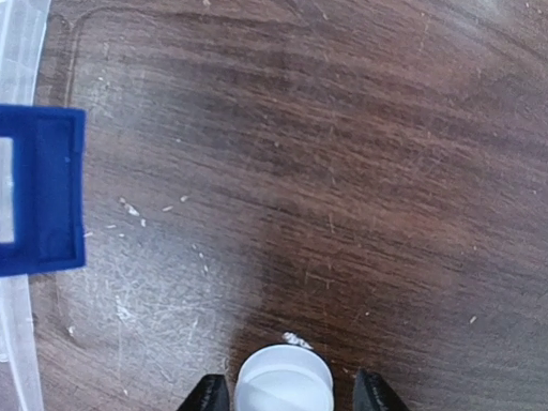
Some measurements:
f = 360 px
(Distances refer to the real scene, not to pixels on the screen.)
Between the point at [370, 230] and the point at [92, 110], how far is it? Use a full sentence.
Measured in 3D, the distance from the point at [92, 110] to the point at [370, 230] is 0.092m.
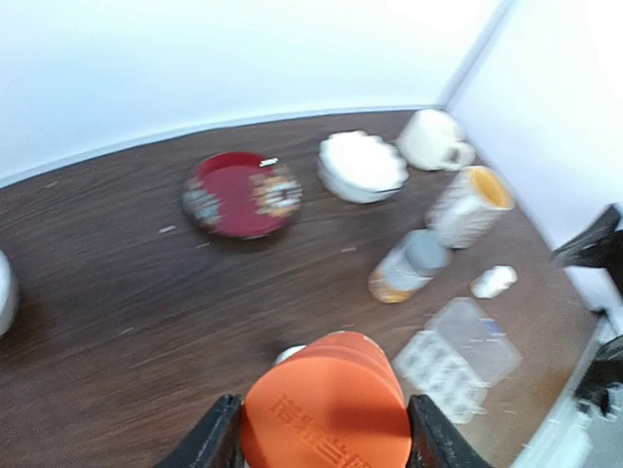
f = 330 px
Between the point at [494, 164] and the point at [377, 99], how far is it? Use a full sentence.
Measured in 3D, the distance from the point at [377, 99] to the point at [494, 164] is 0.362m.
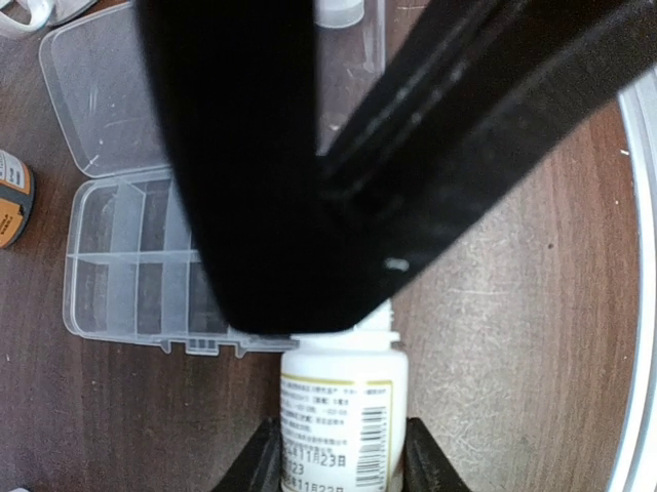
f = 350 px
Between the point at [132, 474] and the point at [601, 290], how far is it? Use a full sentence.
Measured in 3D, the distance from the point at [601, 290] to the point at [132, 474] is 0.224m.
